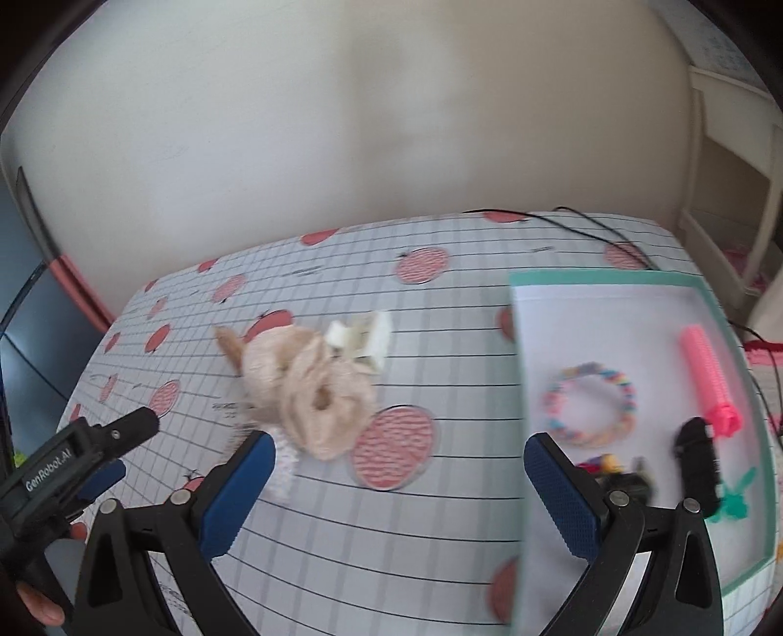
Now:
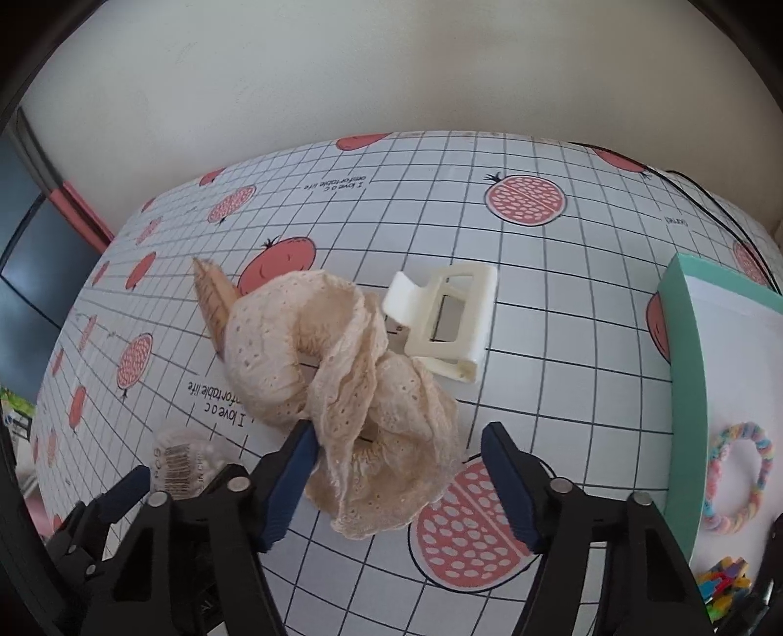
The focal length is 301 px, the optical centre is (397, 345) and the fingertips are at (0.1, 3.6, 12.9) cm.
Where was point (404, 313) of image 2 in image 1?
[338, 341]
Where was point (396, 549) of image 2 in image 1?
[341, 469]
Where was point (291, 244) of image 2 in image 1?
[276, 315]
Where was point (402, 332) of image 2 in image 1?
[339, 352]
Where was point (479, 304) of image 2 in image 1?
[373, 327]
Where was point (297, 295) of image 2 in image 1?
[283, 335]
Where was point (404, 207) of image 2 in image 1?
[346, 284]
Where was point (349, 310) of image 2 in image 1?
[309, 339]
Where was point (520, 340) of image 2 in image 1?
[409, 349]
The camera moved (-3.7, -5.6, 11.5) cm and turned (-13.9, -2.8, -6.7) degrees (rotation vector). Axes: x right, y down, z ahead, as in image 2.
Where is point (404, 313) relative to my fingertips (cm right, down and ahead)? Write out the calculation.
Same point in image 1: (338, 341)
Lens distortion: small
Without the rotation = (338, 341) rotated by (13.9, 2.8, 6.7) degrees = (357, 260)
Shift in y = 260 - 313 = -53 px
Pixels from centre = 260 - 345 = -85 px
Depth = (focal length · move down - pixels from centre · move ahead) / shift = (301 · (-5.6) - (-85) · 11.5) / (-53) = (-1685.6 - (-977.5)) / (-53) = -708.1 / (-53) = 13.4 cm
Right of the camera = (x - centre x) · depth / focal length = (404 - 397) · 13.4 / 301 = 0.3 cm
Down from the camera = (y - centre y) · depth / focal length = (313 - 345) · 13.4 / 301 = -1.4 cm
Offset = (right, down, depth) - fingertips = (0.3, -1.4, 13.4) - (0.1, 3.6, 12.9) = (0.2, -5.0, 0.5) cm
Is that point where the fingertips would close? no
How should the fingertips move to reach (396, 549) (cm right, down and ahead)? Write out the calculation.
Same point in image 1: (341, 469)
Lens distortion: too large to triangulate
Depth by eye ≈ 11.2 cm
Right of the camera ≈ -0.1 cm
Down from the camera ≈ 9.1 cm
Offset = (right, down, depth) - fingertips = (-0.1, 9.1, 11.2) - (0.1, 3.6, 12.9) = (-0.2, 5.5, -1.7) cm
Is that point where the fingertips would close? no
